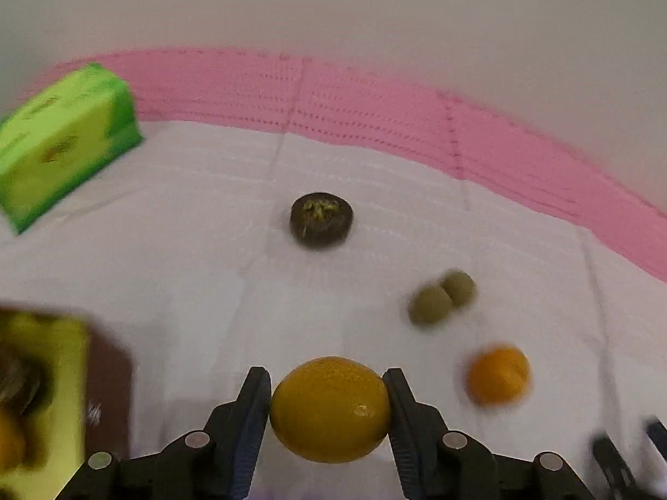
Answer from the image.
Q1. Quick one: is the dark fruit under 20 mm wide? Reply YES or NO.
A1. NO

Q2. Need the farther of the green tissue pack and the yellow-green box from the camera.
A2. the green tissue pack

